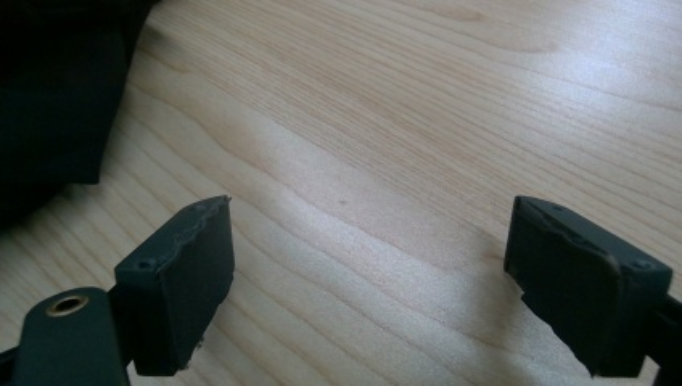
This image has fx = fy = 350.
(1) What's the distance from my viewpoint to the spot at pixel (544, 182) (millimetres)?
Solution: 116 millimetres.
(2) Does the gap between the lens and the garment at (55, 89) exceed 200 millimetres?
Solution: Nope.
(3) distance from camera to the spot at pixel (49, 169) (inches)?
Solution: 4.2 inches.
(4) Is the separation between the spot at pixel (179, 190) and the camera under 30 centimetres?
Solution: Yep.
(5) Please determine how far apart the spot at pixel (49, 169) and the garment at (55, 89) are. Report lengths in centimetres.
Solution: 2.4 centimetres.
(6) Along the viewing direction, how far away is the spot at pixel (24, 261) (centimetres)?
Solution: 11.0 centimetres.
